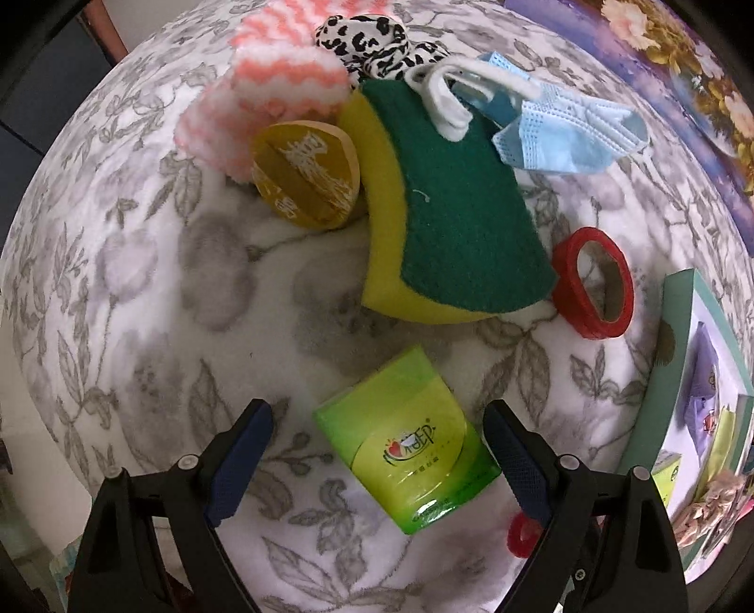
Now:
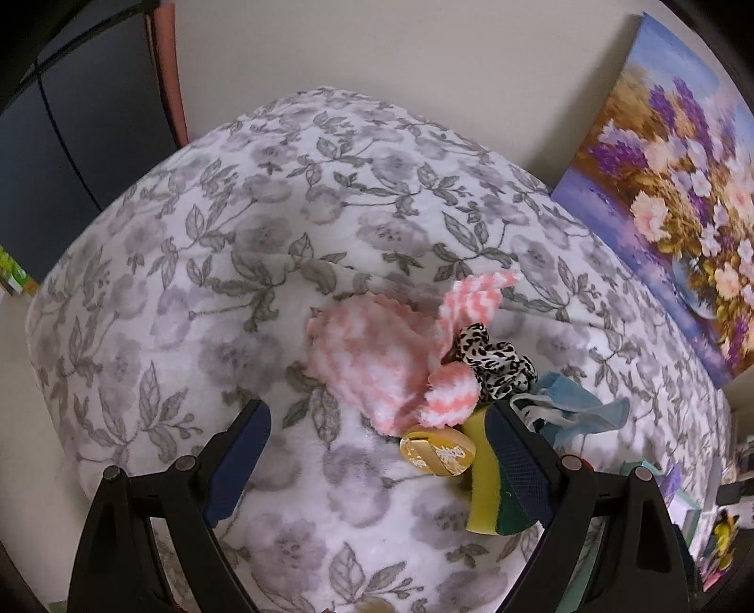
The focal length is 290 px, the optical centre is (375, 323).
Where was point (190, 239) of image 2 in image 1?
[107, 116]
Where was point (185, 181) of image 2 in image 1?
[111, 85]
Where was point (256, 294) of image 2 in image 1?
[148, 121]
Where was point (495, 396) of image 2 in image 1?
[380, 76]
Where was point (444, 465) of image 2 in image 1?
[312, 187]
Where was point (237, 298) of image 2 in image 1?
[133, 133]
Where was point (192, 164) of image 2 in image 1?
[119, 72]
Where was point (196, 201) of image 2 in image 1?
[117, 91]
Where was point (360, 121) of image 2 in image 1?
out of view
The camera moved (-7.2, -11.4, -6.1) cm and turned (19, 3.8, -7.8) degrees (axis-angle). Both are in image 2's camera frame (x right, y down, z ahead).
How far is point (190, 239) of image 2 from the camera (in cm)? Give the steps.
Same point in image 1: (107, 116)
Lens distortion: too large to triangulate
Depth ≈ 25.2 cm
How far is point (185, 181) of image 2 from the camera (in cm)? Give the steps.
Same point in image 1: (111, 85)
Lens distortion: too large to triangulate
Depth ≈ 29.0 cm
